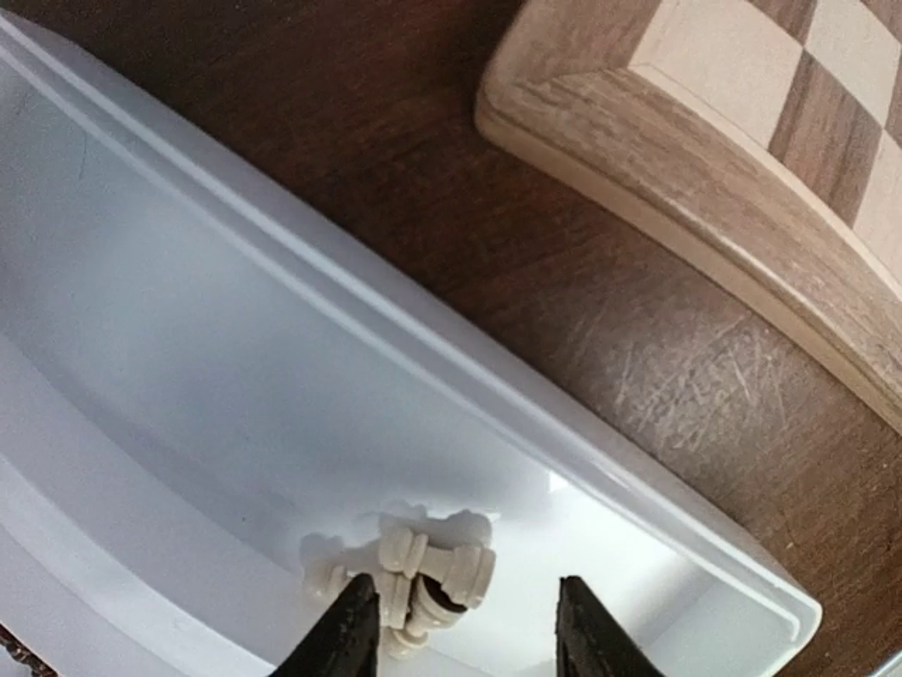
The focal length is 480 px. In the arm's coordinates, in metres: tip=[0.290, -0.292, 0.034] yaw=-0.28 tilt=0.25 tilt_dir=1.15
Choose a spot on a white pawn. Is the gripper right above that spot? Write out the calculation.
White pawn: at (465, 570)
Spot straight below the gripper: (467, 565)
Error right in the image: about 0.000 m
Error up in the image: about -0.002 m
Image right, in the arm's axes = (cos(yaw), sin(yaw)) = (cos(-0.28), sin(-0.28)) = (0.961, -0.276)
Image up, in the arm's axes = (-sin(yaw), cos(yaw)) = (0.276, 0.961)
Move = error right * image right + error up * image up = 0.000 * (0.961, -0.276) + (-0.002) * (0.276, 0.961) = (-0.001, -0.002) m
Goal = tip + move = (0.290, -0.292) + (-0.001, -0.002) = (0.289, -0.294) m
Distance to move = sqrt((-0.001)^2 + (-0.002)^2) = 0.002 m
Lined up (within 0.02 m)? 0.002 < 0.02, so yes
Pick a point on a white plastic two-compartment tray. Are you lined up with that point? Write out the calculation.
White plastic two-compartment tray: at (233, 391)
Spot straight below the gripper: (467, 565)
Error right in the image: about -0.056 m
Error up in the image: about 0.040 m
Image right, in the arm's axes = (cos(yaw), sin(yaw)) = (cos(-0.28), sin(-0.28)) = (0.961, -0.276)
Image up, in the arm's axes = (-sin(yaw), cos(yaw)) = (0.276, 0.961)
Move = error right * image right + error up * image up = -0.056 * (0.961, -0.276) + 0.040 * (0.276, 0.961) = (-0.043, 0.054) m
Goal = tip + move = (0.290, -0.292) + (-0.043, 0.054) = (0.247, -0.238) m
Distance to move = sqrt((-0.043)^2 + 0.054^2) = 0.069 m
Lined up (within 0.02 m)? 0.069 >= 0.02, so no
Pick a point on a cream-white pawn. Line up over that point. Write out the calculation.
Cream-white pawn: at (327, 578)
Spot straight below the gripper: (467, 565)
Error right in the image: about -0.037 m
Error up in the image: about -0.012 m
Image right, in the arm's axes = (cos(yaw), sin(yaw)) = (cos(-0.28), sin(-0.28)) = (0.961, -0.276)
Image up, in the arm's axes = (-sin(yaw), cos(yaw)) = (0.276, 0.961)
Move = error right * image right + error up * image up = -0.037 * (0.961, -0.276) + (-0.012) * (0.276, 0.961) = (-0.039, -0.001) m
Goal = tip + move = (0.290, -0.292) + (-0.039, -0.001) = (0.251, -0.293) m
Distance to move = sqrt((-0.039)^2 + (-0.001)^2) = 0.039 m
Lined up to begin with (within 0.02 m)? 0.039 >= 0.02, so no
